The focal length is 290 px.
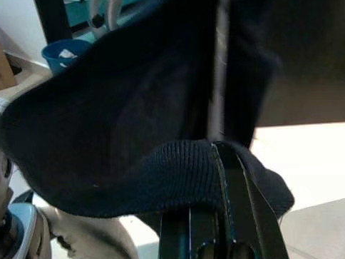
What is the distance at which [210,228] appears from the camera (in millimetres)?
67

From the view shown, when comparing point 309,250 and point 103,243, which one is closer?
point 103,243

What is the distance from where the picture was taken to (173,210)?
7.2cm

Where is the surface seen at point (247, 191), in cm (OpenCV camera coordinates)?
(1.8, 1.5, 7.1)

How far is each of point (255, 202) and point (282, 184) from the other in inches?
1.97

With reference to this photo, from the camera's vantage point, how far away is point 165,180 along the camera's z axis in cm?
7.8

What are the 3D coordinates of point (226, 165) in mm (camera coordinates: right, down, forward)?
(14, 9, 76)

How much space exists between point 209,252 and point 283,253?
0.016 meters

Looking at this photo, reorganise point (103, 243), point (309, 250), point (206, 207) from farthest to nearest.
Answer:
point (309, 250) → point (103, 243) → point (206, 207)

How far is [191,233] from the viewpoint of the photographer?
0.216 ft

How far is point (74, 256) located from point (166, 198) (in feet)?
1.526

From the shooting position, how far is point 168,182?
0.077 m

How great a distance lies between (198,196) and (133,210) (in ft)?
0.059

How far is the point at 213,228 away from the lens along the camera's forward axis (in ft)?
0.221

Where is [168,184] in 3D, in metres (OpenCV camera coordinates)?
(-0.001, 0.014, 0.077)

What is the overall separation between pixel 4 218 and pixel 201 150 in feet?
0.937

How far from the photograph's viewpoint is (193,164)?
78 millimetres

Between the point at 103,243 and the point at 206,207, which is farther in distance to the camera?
the point at 103,243

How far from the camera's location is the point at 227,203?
0.225 feet

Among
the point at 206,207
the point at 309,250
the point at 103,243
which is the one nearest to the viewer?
the point at 206,207

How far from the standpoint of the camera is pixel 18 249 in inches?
12.17
